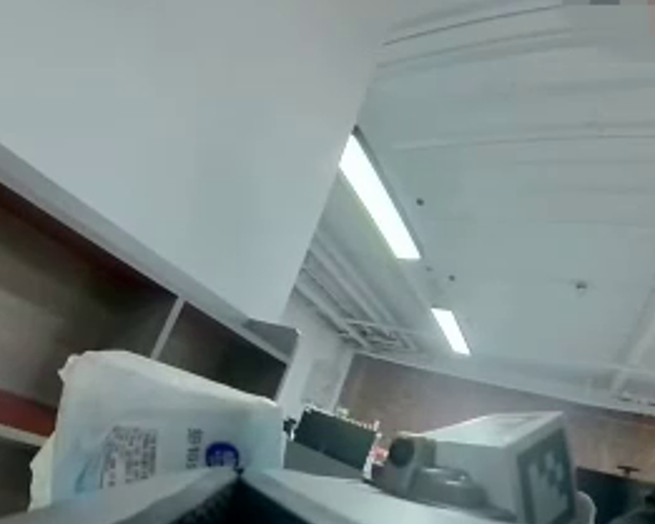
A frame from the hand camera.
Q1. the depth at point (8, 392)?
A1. 13.6 in.

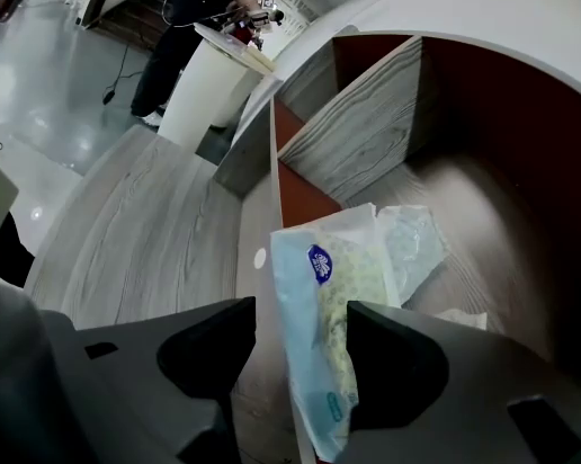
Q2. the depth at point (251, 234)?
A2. 18.8 in.

